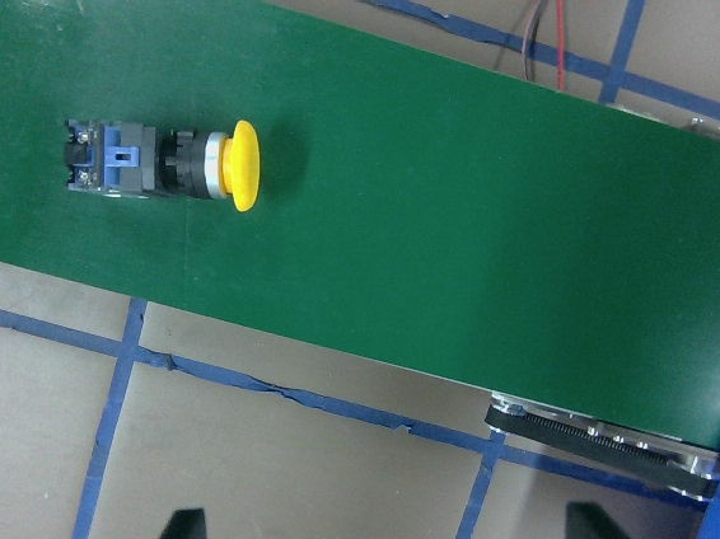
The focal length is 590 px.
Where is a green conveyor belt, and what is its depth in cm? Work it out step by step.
Location: (464, 223)
Edges: (297, 339), (377, 39)
Apparent size = sqrt((377 - 297)**2 + (339 - 39)**2) = 310 px
Physical size ~ 14.3 cm
Depth = focal length * physical size / apparent size = 590 * 14.3 / 310 = 27.2 cm
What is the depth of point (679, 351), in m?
0.295
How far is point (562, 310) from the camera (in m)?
0.289
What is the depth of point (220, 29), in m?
0.263
